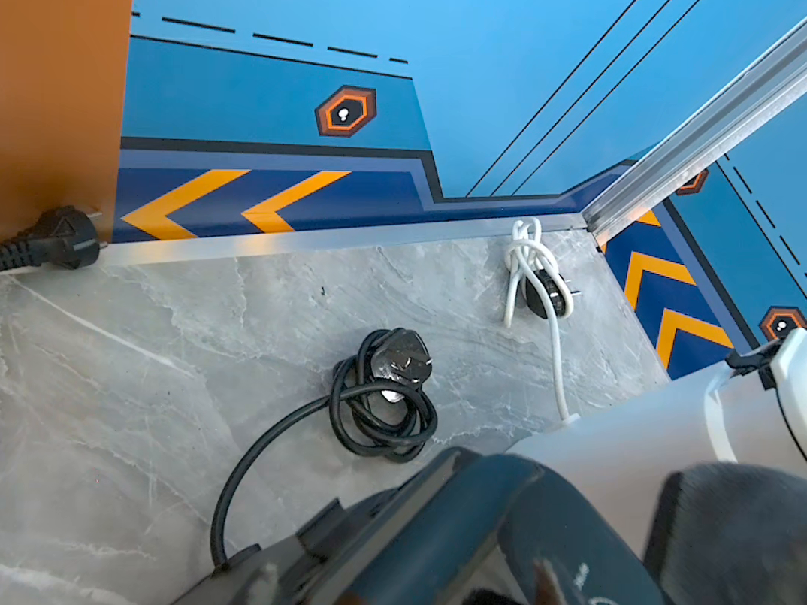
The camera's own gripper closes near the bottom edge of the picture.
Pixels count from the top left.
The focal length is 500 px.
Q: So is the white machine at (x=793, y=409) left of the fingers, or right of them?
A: Right.
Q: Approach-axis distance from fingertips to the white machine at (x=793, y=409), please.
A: Approx. 125 mm.
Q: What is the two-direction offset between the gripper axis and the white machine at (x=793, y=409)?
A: Right 177 mm, down 57 mm.
